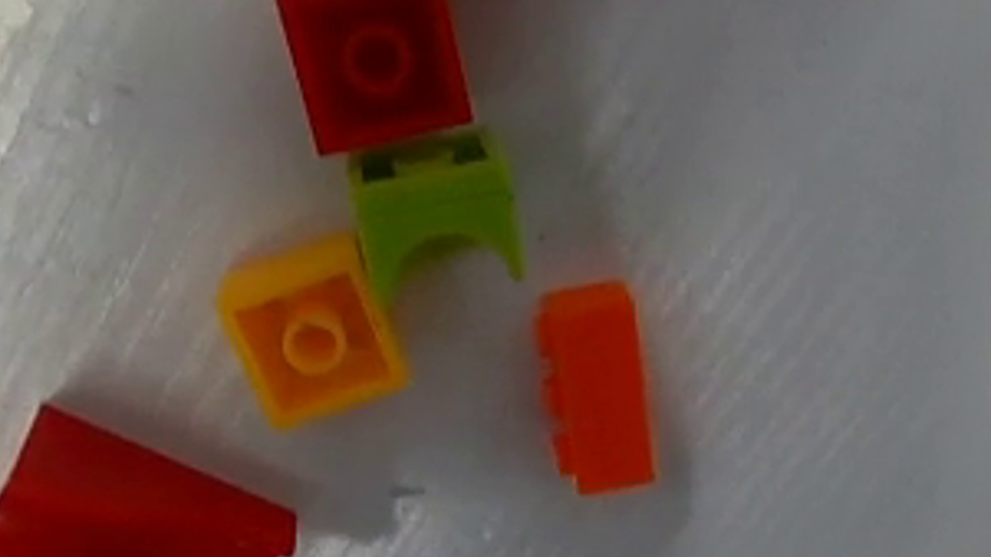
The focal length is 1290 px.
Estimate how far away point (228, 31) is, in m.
0.132
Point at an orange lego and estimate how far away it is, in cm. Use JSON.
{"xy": [301, 311], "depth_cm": 13.7}
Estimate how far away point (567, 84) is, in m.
0.141
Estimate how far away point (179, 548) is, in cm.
14.6
